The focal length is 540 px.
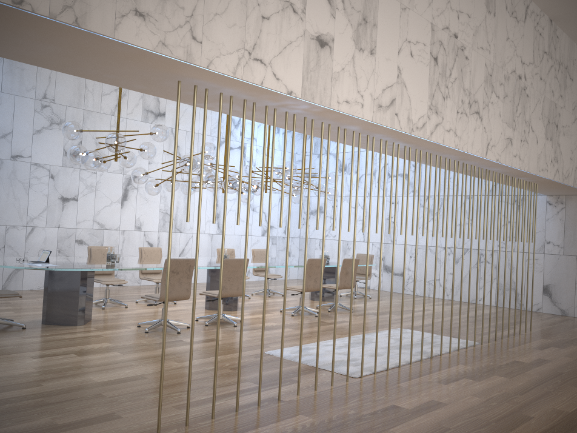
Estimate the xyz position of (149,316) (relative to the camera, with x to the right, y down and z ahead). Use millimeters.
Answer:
(-2162, 1550, 8336)

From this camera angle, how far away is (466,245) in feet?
41.6

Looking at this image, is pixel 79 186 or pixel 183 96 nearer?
pixel 183 96

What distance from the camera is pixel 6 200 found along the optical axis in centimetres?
1018

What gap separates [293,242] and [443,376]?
10.5 metres

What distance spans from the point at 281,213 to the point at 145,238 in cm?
852

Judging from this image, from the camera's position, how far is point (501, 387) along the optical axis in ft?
17.6

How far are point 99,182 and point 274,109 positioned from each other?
8105 mm

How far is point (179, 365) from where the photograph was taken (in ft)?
18.0

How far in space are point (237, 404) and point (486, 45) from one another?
17.5ft

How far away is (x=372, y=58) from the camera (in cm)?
499

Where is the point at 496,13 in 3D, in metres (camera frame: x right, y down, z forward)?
(2.69, -2.63, 6.99)

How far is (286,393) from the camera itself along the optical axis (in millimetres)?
4768

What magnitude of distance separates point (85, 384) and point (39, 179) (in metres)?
7.04

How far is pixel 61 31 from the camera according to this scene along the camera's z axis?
303 centimetres

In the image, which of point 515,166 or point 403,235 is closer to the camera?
point 515,166

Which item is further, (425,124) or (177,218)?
(177,218)

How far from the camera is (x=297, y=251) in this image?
16.2 metres

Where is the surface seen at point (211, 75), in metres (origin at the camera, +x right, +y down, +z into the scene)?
(-0.54, -0.99, 3.76)

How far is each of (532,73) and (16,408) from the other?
306 inches

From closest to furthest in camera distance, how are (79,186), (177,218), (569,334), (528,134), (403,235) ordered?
(528,134) < (569,334) < (79,186) < (177,218) < (403,235)

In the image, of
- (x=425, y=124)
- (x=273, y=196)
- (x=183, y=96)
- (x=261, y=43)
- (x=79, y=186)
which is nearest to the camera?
(x=261, y=43)

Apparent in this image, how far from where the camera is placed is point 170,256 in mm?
3726
